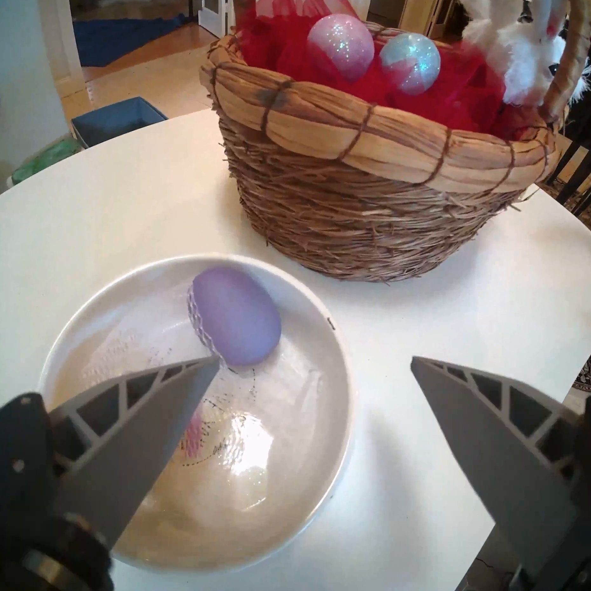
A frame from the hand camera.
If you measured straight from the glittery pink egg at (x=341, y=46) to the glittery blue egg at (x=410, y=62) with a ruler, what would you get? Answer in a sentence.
The Euclidean distance from the glittery pink egg at (x=341, y=46) to the glittery blue egg at (x=410, y=62) measures 1.8 in.
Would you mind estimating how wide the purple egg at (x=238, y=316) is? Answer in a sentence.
The span of the purple egg at (x=238, y=316) from edge to edge is 2.1 in.
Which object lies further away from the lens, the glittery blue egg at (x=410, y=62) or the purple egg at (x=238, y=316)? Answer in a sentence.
Between the glittery blue egg at (x=410, y=62) and the purple egg at (x=238, y=316), the greater distance from the camera belongs to the glittery blue egg.
